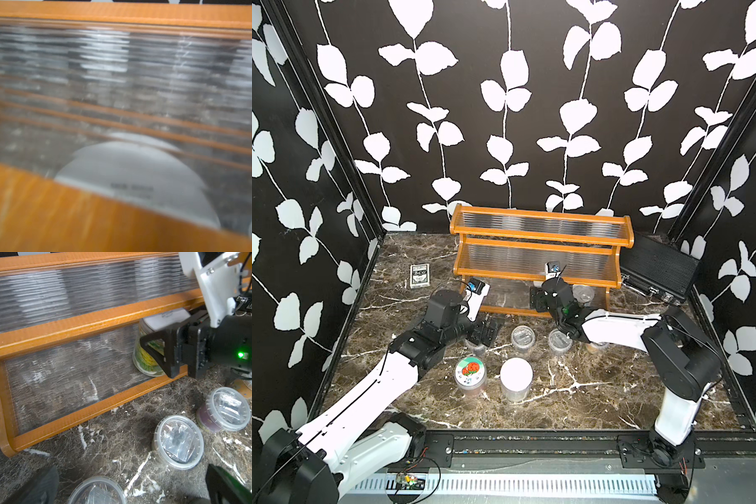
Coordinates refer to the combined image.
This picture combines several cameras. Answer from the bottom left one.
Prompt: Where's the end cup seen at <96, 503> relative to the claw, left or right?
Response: left

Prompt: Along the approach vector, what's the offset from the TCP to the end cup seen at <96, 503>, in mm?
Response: about 37 mm

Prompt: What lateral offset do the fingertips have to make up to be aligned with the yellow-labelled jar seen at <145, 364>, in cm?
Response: right: 2.6 cm

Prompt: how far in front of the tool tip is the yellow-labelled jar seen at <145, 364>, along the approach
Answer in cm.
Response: about 22.8 cm

